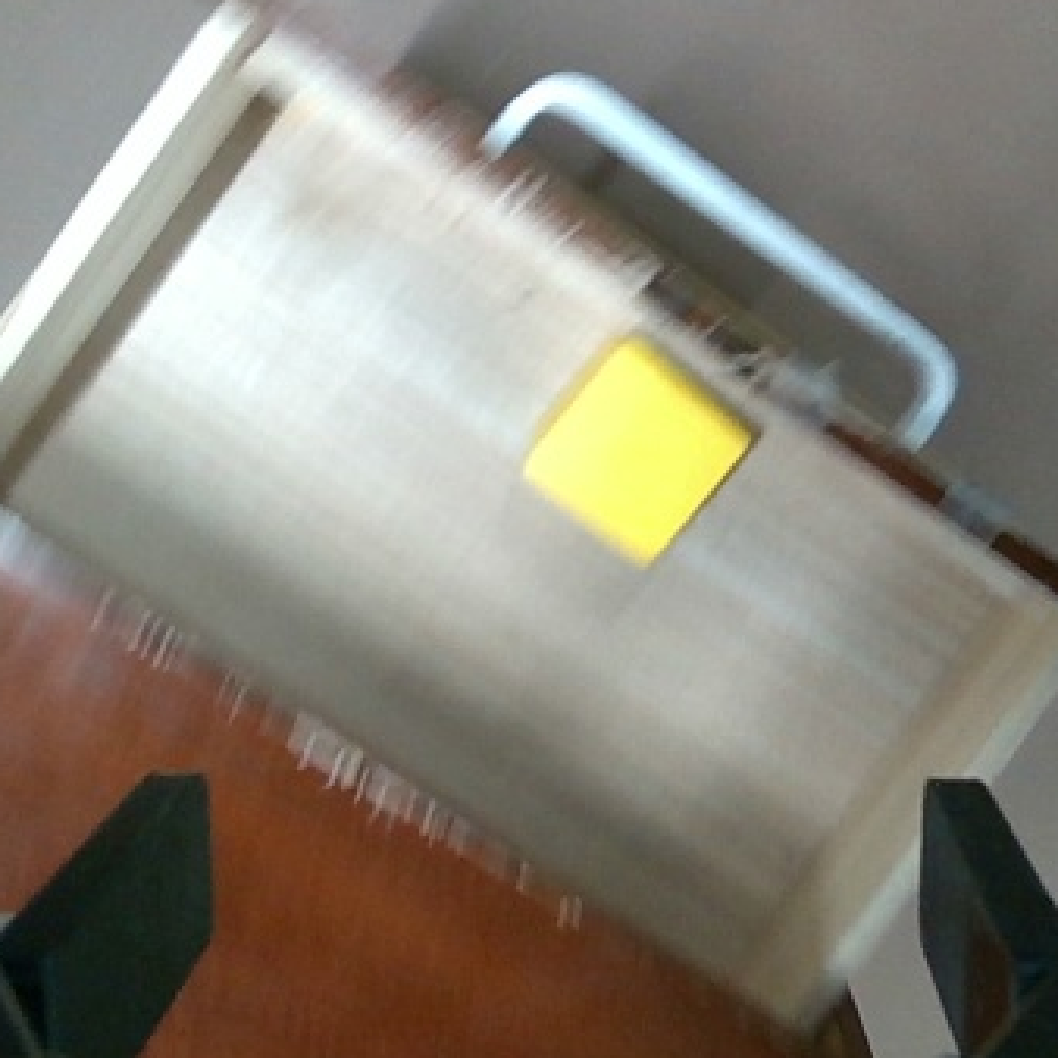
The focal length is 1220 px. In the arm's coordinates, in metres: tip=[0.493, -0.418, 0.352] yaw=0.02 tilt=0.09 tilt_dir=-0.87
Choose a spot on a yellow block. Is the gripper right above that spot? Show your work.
Yellow block: at (640, 442)
Spot straight below the gripper: (573, 440)
Offset right in the picture ~ 0.020 m
Offset up in the picture ~ -0.001 m
Picture right, in the arm's axes = (cos(yaw), sin(yaw)) = (cos(0.02), sin(0.02)) = (1.000, 0.020)
Picture up, in the arm's axes = (-sin(yaw), cos(yaw)) = (-0.020, 1.000)
Move = offset right * picture right + offset up * picture up = 0.020 * (1.000, 0.020) + (-0.001) * (-0.020, 1.000) = (0.020, -0.001) m
New position = tip + move = (0.493, -0.418) + (0.020, -0.001) = (0.513, -0.419) m
Length of the move = sqrt(0.020**2 + (-0.001)**2) = 0.02002 m
Lined up (within 0.02 m)? 0.02002 >= 0.02, so no
